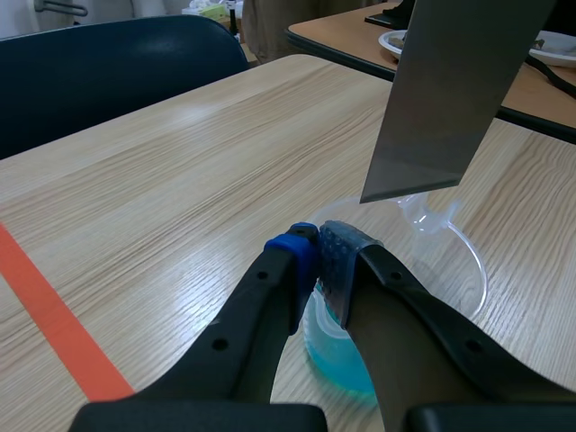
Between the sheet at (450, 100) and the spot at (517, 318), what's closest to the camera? the sheet at (450, 100)
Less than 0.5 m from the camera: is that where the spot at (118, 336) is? yes
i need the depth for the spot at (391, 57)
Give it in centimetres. ~62.3 cm
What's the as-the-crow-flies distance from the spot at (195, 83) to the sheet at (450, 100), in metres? ~0.488 m
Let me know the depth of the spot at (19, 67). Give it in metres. ~0.391 m
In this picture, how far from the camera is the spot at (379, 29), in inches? ~29.3 in
